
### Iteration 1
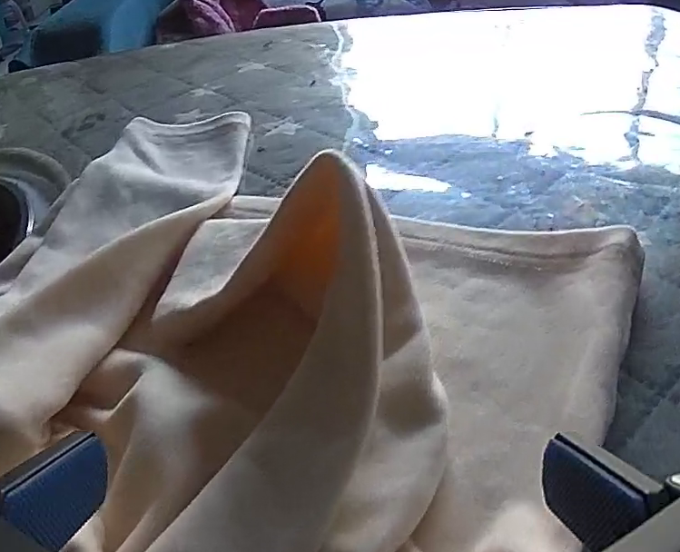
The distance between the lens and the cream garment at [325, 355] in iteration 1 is 19.4 centimeters.
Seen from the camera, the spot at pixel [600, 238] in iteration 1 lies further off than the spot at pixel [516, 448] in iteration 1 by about 5.6 centimeters.

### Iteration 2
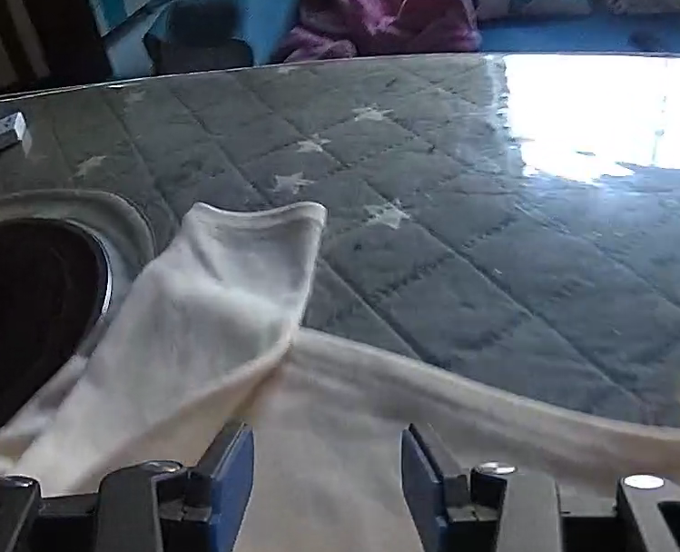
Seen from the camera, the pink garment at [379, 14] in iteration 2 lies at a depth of 137.3 centimeters.
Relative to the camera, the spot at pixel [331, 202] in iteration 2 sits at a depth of 39.1 centimeters.
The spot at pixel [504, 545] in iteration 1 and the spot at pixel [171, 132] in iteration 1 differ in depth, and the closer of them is the spot at pixel [504, 545] in iteration 1.
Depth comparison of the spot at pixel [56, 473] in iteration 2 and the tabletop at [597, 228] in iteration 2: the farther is the tabletop at [597, 228] in iteration 2.
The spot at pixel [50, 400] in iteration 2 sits 29.2 centimeters from the camera.
